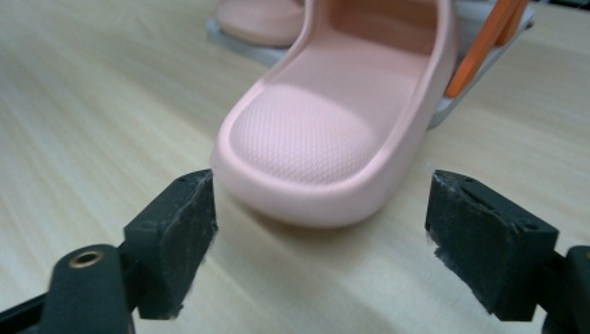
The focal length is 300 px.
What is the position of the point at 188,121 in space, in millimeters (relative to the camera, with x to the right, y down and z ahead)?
(-72, -30, 205)

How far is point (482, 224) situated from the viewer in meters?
0.073

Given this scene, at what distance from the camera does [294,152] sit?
5.33 inches

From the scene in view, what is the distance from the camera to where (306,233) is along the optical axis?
144 mm

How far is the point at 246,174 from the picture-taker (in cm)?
13.0

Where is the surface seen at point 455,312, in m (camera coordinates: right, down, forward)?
(0.063, 0.057, 0.118)

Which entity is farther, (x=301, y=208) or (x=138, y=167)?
(x=138, y=167)

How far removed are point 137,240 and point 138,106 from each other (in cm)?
18.4

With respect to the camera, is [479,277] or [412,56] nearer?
[479,277]

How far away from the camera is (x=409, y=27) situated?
0.684 ft

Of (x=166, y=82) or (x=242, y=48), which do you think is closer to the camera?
(x=166, y=82)

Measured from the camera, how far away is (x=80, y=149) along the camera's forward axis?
0.187 metres

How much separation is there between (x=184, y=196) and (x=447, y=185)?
7.3 cm

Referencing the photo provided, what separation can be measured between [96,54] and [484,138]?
0.326 metres

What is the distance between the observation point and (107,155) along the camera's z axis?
0.598 feet

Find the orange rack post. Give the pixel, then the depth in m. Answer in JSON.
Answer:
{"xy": [479, 48], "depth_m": 0.187}

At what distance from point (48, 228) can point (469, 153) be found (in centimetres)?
23.1

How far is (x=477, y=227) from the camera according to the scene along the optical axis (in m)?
0.074
